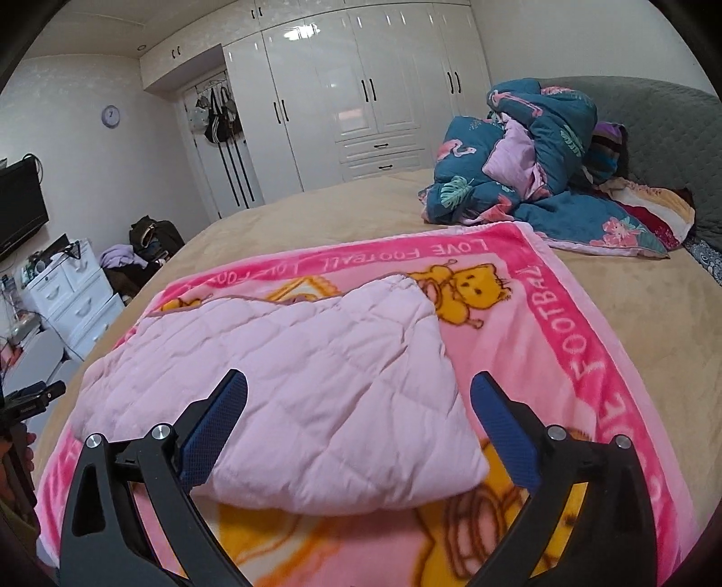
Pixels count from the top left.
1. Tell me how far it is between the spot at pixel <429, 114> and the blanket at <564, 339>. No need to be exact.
about 2.5 metres
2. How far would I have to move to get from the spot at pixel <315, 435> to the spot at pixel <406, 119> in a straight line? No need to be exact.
about 2.6 metres
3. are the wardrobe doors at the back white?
yes, the wardrobe doors are white.
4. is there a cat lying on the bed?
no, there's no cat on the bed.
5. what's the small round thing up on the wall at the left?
it looks like a wall clock.
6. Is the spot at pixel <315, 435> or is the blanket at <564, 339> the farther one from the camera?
the blanket at <564, 339>
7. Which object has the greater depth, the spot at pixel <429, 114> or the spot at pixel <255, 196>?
the spot at pixel <255, 196>
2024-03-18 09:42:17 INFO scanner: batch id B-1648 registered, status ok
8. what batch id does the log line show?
batch id B-1648
